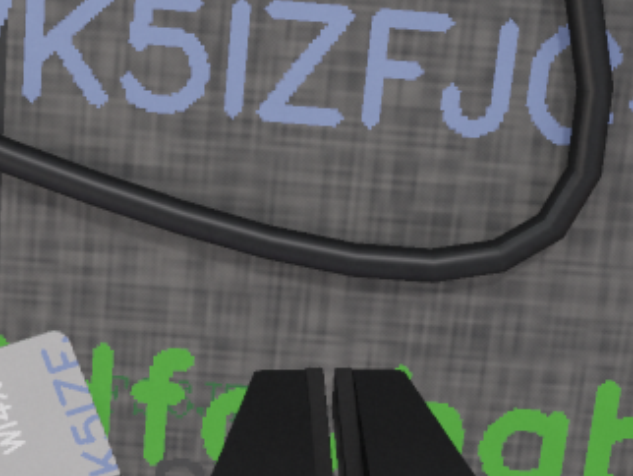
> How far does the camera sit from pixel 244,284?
241 mm
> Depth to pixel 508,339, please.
248 mm
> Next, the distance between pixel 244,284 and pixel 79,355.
35 mm
